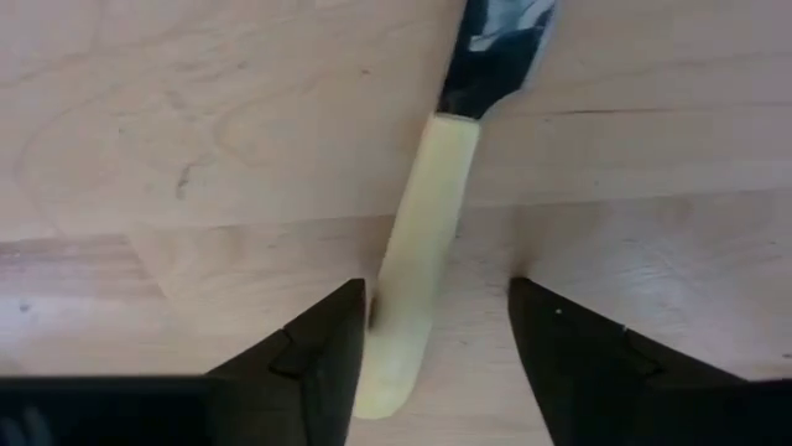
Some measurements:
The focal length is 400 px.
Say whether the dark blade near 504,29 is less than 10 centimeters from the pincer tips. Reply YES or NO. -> YES
